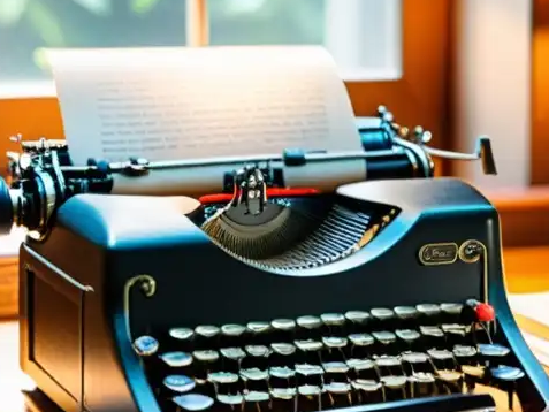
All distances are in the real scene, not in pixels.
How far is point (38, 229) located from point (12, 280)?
35 centimetres

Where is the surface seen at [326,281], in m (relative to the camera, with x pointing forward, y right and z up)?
(1.31, 0.05, -0.07)

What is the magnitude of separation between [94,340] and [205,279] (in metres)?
0.10

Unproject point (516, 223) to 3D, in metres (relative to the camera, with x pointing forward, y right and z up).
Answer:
(1.99, 0.32, -0.02)

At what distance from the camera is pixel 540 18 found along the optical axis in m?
2.02

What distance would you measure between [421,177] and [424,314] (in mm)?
211

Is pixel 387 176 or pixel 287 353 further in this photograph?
pixel 387 176

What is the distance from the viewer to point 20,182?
139 centimetres

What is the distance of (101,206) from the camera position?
51.8 inches

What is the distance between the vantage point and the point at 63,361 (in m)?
1.34

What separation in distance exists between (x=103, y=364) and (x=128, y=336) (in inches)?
1.4

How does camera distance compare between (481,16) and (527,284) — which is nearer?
(527,284)

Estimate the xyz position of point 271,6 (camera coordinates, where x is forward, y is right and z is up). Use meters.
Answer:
(2.18, -0.01, 0.29)

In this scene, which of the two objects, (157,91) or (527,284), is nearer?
(157,91)

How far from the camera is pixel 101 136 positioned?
1.43 m

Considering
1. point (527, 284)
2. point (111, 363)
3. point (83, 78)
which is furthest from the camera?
point (527, 284)

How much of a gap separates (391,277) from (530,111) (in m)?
0.76

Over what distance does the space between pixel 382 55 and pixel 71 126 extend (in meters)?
0.89

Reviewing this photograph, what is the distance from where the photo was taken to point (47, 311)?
4.57 ft

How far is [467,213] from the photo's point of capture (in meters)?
1.37

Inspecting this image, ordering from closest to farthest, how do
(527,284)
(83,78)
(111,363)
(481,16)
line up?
(111,363) < (83,78) < (527,284) < (481,16)

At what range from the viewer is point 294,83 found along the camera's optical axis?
155cm

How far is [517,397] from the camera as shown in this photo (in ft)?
4.44
